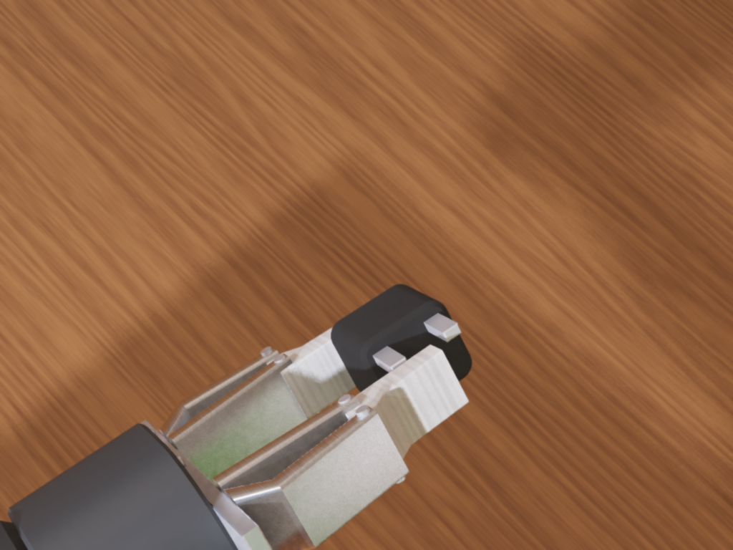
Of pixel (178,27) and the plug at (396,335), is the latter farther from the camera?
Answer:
no
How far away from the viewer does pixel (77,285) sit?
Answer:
~161 centimetres
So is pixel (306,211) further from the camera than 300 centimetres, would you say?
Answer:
no
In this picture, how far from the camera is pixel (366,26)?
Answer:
~176 centimetres
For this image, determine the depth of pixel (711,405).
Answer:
~154 centimetres
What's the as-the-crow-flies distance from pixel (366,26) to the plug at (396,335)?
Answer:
~126 centimetres
